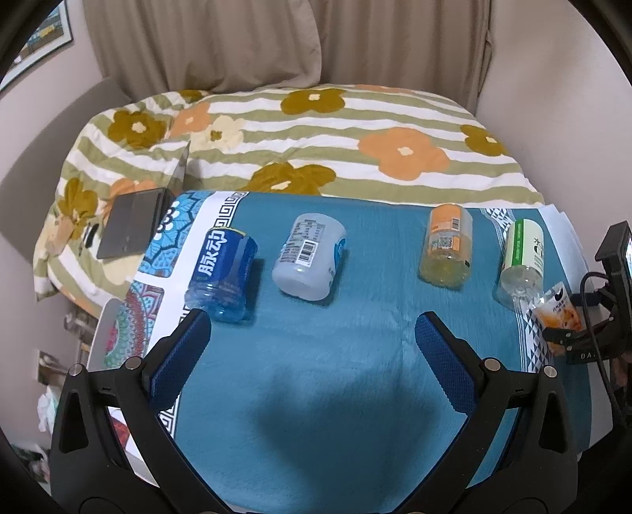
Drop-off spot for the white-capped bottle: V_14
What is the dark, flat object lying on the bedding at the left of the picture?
It is a dark grey, flat rectangular device that looks like a closed laptop or tablet.
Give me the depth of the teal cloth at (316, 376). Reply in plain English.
The teal cloth at (316, 376) sits about 8.3 inches away.
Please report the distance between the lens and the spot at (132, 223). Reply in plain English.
Looks like 23.1 inches.
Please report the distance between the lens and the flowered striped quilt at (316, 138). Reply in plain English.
Maybe 28.9 inches.
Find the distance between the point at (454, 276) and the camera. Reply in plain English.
9.0 inches.
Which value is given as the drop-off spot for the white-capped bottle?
The drop-off spot for the white-capped bottle is given as V_14.
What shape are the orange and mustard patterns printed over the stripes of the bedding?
Rounded flower shapes
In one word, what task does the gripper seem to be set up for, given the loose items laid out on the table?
Sorting
